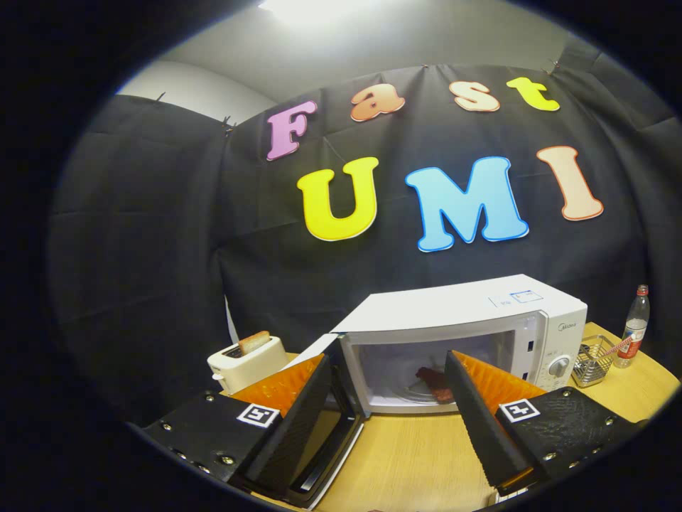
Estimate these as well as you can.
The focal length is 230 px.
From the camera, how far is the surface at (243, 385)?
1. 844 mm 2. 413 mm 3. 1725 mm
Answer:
2
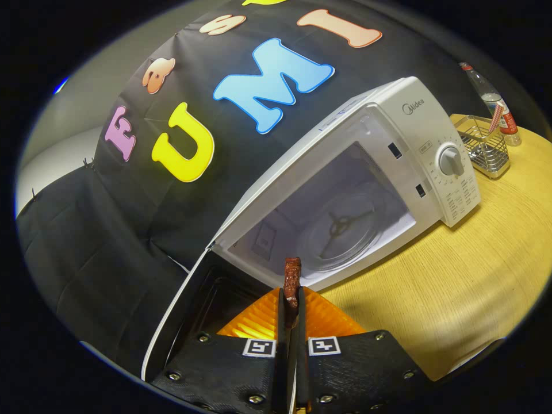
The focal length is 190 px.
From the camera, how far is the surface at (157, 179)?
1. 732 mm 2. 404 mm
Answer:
1
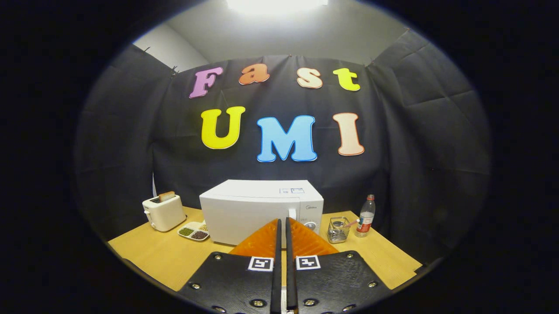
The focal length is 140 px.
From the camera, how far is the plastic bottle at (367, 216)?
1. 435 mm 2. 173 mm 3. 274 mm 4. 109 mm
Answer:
1
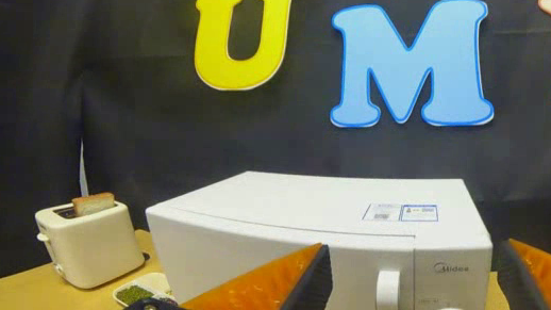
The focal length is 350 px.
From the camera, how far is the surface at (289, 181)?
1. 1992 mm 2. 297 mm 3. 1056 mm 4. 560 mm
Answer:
4
